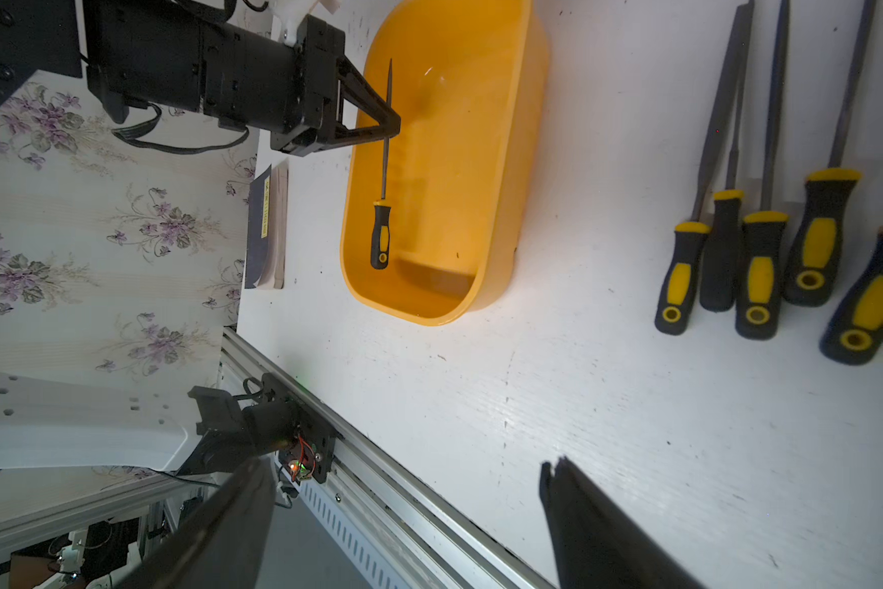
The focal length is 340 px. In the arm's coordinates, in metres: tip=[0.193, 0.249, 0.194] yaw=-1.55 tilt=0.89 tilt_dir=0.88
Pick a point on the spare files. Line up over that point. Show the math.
Spare files: pixel (760, 265)
Where the gripper would land: (591, 380)
Error right in the image ≈ 0.082 m
Error up in the image ≈ 0.066 m
Image right, in the arm's axes = (cos(yaw), sin(yaw)) = (cos(-1.55), sin(-1.55)) = (0.021, -1.000)
Image up, in the arm's axes = (-sin(yaw), cos(yaw)) = (1.000, 0.021)
Move = error right × image right + error up × image up = 0.082 × (0.021, -1.000) + 0.066 × (1.000, 0.021) = (0.068, -0.081) m
Goal = tip + move = (0.193, 0.249) + (0.068, -0.081) = (0.261, 0.168) m
Distance to move = √(0.068² + (-0.081)²) = 0.106 m
Lined up already (within 0.02 m)? 0.106 ≥ 0.02, so no
